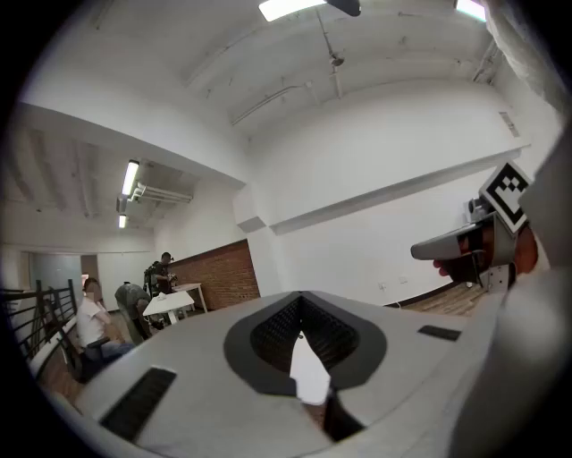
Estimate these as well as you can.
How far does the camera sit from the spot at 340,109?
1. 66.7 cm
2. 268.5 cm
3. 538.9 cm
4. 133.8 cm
4.
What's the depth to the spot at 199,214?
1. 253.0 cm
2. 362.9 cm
1.
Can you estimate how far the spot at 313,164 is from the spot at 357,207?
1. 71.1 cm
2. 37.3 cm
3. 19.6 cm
1.
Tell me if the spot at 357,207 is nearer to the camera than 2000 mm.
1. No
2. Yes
2.
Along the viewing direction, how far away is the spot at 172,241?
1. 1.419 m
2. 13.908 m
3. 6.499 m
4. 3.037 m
4.
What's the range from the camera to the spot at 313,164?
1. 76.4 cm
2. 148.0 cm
2.
